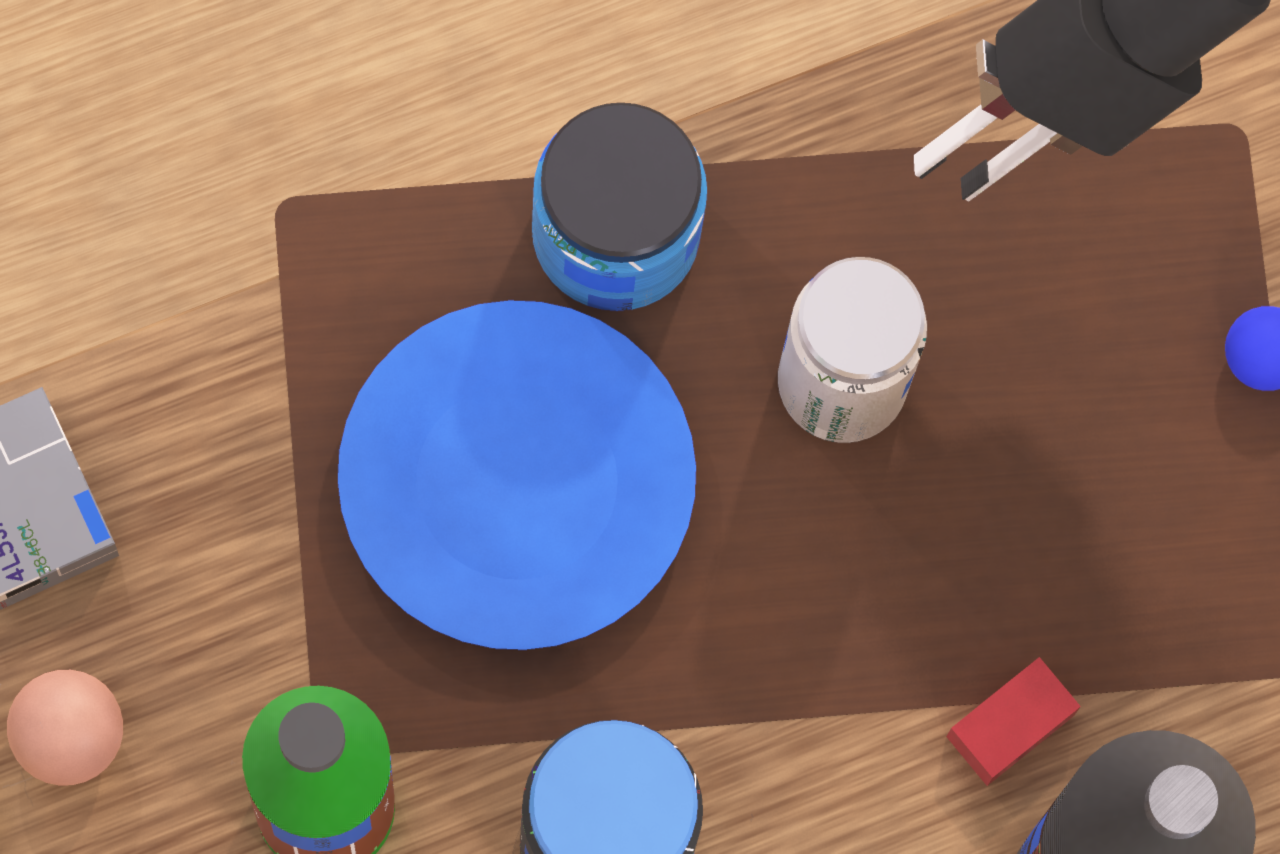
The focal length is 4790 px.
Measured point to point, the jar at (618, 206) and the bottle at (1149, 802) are 0.45 m apart.
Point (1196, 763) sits 2.12 m from the camera.
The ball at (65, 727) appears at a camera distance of 2.32 m.
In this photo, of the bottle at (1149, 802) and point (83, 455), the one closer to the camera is the bottle at (1149, 802).
